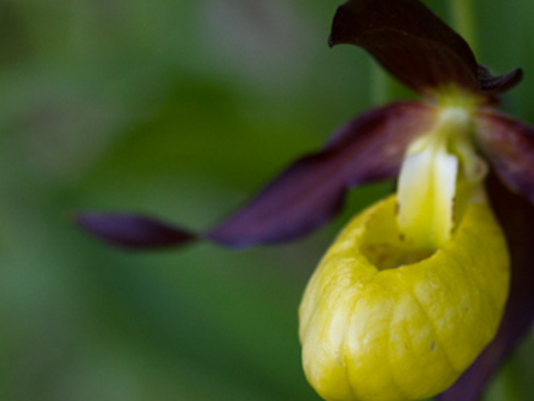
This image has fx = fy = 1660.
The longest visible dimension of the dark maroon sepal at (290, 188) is 4.9 centimeters.
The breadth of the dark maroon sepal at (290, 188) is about 0.9 centimeters.
